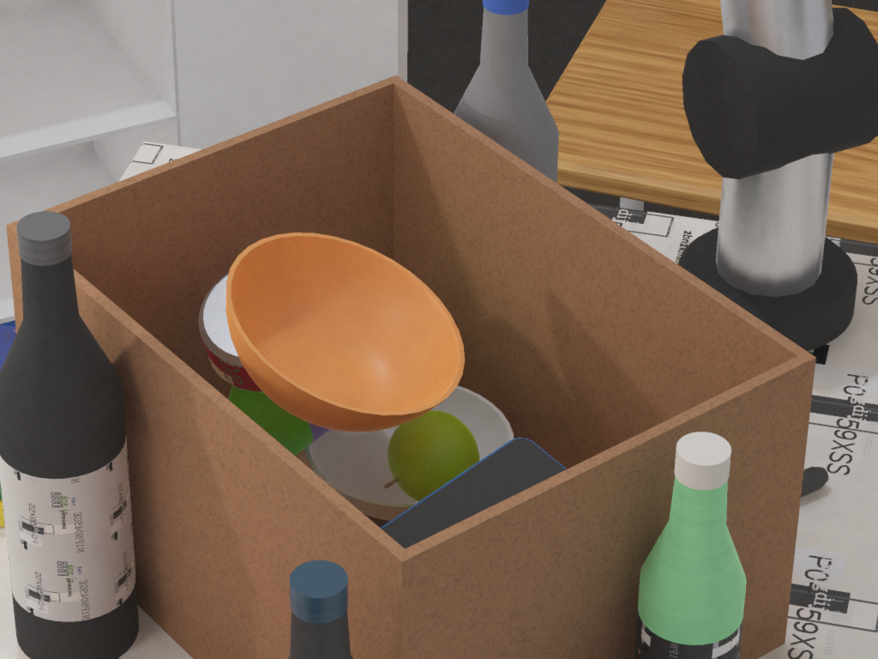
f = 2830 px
[INFO] the bowl seen at (340,332) / the bottle seen at (694,564) distance: 0.32 m.
[INFO] the spot at pixel (784,267) depth value: 1.99 m.
[INFO] the bottle seen at (694,564) z distance from camera: 1.56 m.
